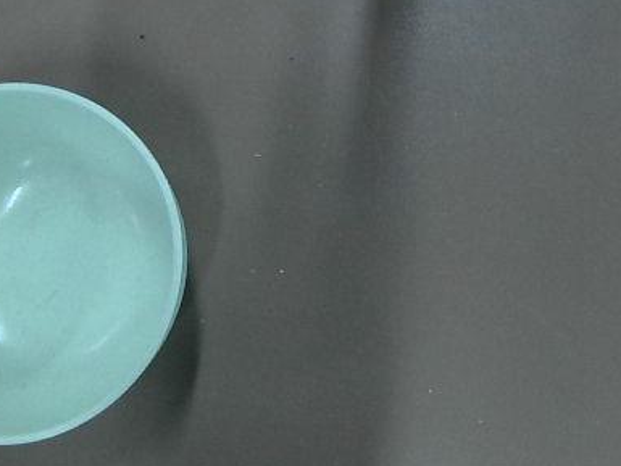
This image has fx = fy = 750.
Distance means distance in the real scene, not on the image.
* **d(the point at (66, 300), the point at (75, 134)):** 7.6 cm
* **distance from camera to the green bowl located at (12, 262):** 35.2 cm
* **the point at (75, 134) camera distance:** 32.5 cm
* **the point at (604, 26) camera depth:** 32.1 cm
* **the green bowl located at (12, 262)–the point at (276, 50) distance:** 15.4 cm
